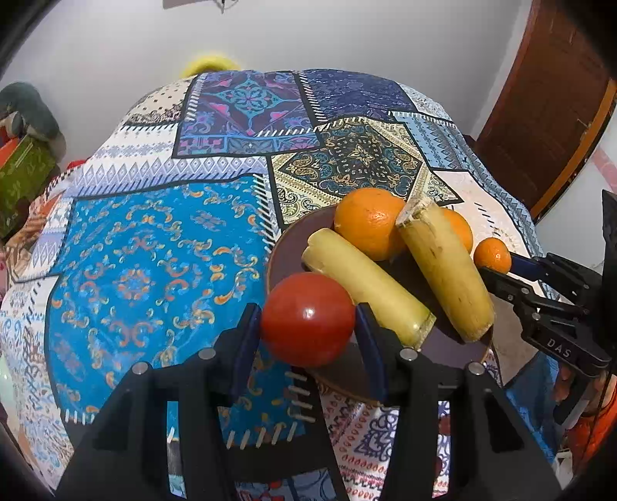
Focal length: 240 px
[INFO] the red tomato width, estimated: 43 mm
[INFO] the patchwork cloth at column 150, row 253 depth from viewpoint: 174 mm
